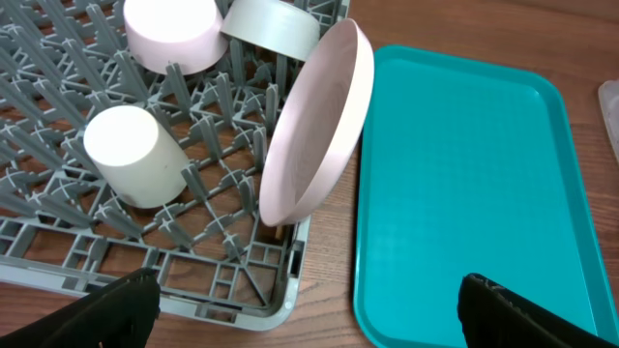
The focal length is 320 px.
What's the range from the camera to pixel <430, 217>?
38.3 cm or so.
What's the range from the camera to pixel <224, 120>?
37.7 cm or so.
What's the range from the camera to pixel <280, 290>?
26.7 cm or so.
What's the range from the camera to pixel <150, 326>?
9.1 cm or so.
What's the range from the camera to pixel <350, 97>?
19.0 cm or so.
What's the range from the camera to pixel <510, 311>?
7.2 cm or so.
